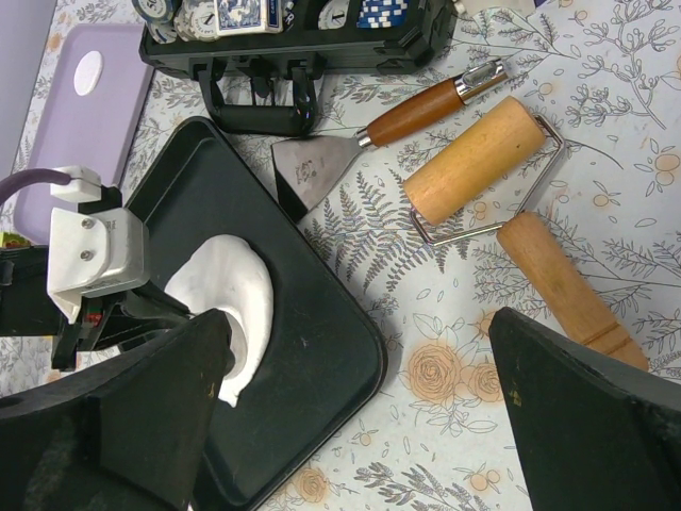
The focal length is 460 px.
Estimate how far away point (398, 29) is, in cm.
32.5
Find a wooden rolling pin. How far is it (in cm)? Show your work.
Pixel: (502, 138)
Edge pixels: (416, 208), (530, 117)
Span in the image = √((530 - 416)² + (208 - 117)²) = 146 px
True span ≈ 9.2 cm
Depth = focal length × true span / span in the image = 460 × 9.2 / 146 = 29.0 cm
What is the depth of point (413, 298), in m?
0.350
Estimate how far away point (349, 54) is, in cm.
35.8
